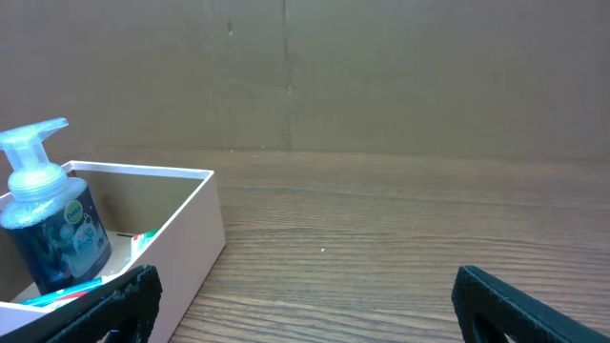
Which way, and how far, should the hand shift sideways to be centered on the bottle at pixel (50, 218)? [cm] left: 23.4 centimeters
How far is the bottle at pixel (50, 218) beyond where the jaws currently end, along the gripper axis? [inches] 6.5 inches
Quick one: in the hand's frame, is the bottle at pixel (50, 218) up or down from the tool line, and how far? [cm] down: 8.7 centimeters
